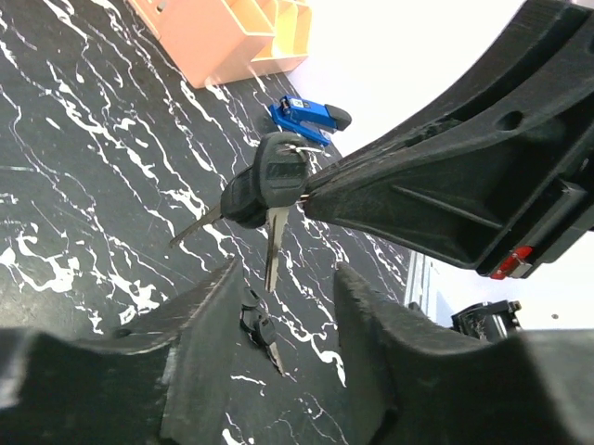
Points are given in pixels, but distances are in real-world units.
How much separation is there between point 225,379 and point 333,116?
508 millimetres

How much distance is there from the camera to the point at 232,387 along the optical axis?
0.886ft

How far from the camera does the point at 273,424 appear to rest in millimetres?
283

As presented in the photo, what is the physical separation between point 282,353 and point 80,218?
0.20 metres

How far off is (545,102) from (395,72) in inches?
21.99

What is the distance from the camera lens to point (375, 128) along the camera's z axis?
67.1 cm

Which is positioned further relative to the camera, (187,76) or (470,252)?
(187,76)

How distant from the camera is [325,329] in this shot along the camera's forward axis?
390mm

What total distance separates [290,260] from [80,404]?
1.160ft

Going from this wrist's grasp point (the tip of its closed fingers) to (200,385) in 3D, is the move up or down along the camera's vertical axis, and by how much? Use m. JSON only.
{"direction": "down", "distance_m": 0.021}

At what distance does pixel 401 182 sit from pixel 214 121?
0.31 m

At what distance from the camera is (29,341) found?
0.04 meters

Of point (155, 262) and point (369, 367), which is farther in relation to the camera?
point (155, 262)

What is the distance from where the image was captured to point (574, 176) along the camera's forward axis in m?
0.14

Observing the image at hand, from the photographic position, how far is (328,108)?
0.57 m

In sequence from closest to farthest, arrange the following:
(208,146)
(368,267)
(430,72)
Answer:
(208,146)
(368,267)
(430,72)

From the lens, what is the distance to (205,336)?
0.09 metres

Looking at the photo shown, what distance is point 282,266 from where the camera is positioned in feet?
1.26

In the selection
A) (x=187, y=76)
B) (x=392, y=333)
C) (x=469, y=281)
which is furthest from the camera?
(x=469, y=281)

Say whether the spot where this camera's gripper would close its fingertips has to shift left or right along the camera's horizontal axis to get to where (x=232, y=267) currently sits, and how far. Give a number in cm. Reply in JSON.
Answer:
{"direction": "left", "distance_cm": 2.0}

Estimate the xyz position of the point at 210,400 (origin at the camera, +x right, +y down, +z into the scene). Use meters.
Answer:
(-0.022, 0.049, 0.101)

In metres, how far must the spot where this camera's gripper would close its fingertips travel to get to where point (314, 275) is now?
0.28

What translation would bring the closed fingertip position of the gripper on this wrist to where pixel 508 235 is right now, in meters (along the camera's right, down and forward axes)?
(0.093, -0.015, 0.001)

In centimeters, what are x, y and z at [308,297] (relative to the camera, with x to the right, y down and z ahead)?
(2.0, 7.8, 39.3)

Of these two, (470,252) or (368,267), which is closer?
(470,252)

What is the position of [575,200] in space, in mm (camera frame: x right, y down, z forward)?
(109, -9, 137)

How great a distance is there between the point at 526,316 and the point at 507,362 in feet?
1.57
